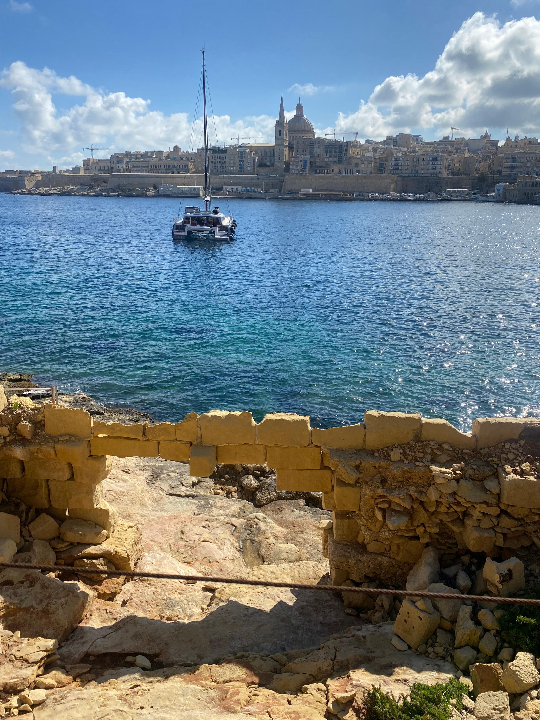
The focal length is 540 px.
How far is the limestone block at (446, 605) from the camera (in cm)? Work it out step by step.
Endpoints: (427, 588), (462, 604)
True span ≈ 32.5 cm
Span in pixels = √((462 − 427)² + (604 − 588)²) = 38 px
Distance from the camera = focal length × true span / span in pixels = 540 × 32.5 / 38 = 461.8 cm
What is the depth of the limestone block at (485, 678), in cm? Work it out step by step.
Endpoints: (475, 663), (475, 698)
True span ≈ 24.7 cm
Span in pixels = 698 − 663 = 35 px
Distance from the camera = focal length × true span / span in pixels = 540 × 24.7 / 35 = 381.1 cm
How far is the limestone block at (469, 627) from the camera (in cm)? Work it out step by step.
Endpoints: (469, 606), (469, 646)
True span ≈ 31.9 cm
Span in pixels = 646 − 606 = 40 px
Distance from the camera = focal length × true span / span in pixels = 540 × 31.9 / 40 = 430.6 cm
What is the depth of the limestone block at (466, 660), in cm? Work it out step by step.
Endpoints: (465, 646), (465, 670)
True span ≈ 18.7 cm
Span in pixels = 670 − 646 = 24 px
Distance from the camera = focal length × true span / span in pixels = 540 × 18.7 / 24 = 420.8 cm
